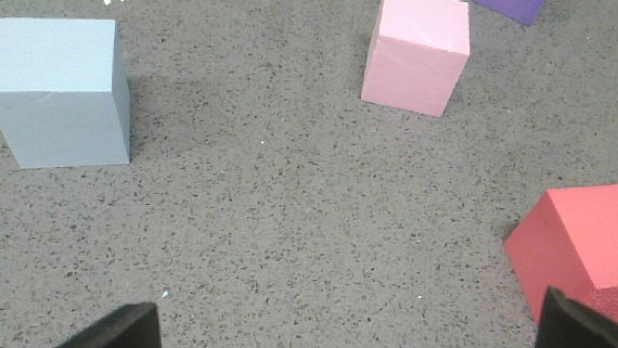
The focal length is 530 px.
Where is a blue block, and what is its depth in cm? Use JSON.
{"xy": [63, 81], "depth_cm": 27.7}
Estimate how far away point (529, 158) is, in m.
0.391
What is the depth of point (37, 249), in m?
0.287
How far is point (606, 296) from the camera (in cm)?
27.8
